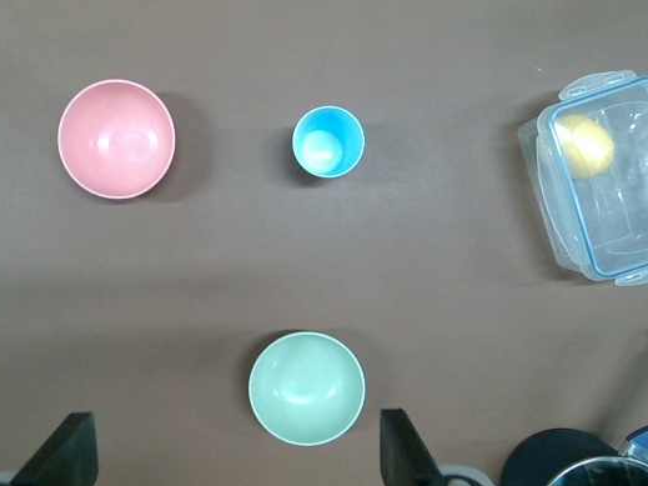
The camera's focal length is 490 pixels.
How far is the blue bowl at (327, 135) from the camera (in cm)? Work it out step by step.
Physical size ~ 8.3 cm
Edges: (328, 106), (328, 178)
Size in pixels = 178 - 106 = 72 px
Distance from the camera = focal length * physical size / size in pixels = 490 * 8.3 / 72 = 56.5 cm
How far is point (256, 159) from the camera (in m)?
0.60
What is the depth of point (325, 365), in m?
0.60
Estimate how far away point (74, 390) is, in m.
0.62
